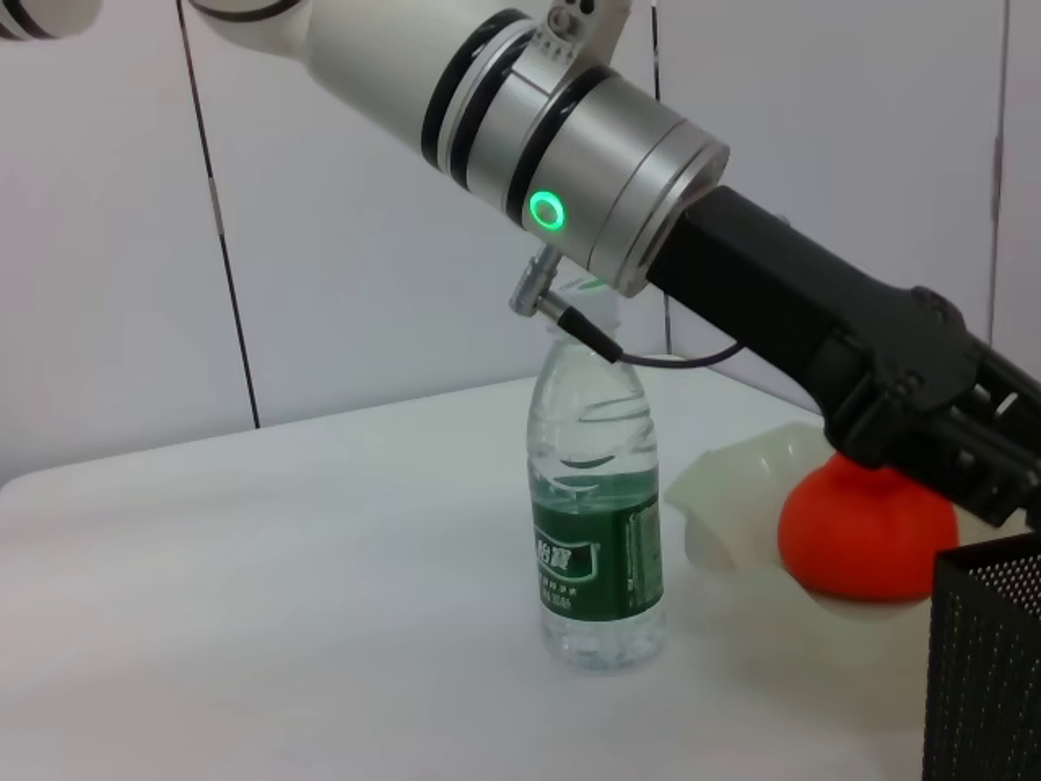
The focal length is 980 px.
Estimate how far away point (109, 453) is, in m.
0.832
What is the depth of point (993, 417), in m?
0.314
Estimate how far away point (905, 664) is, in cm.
42.8
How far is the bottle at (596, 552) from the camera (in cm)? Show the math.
Actual size ≈ 14.9 cm
Edge pixels: (587, 349), (602, 670)
Size in pixels = √((602 − 587)² + (670 − 349)²) = 321 px
Depth = focal length × actual size / size in pixels = 980 × 14.9 / 321 = 45.5 cm
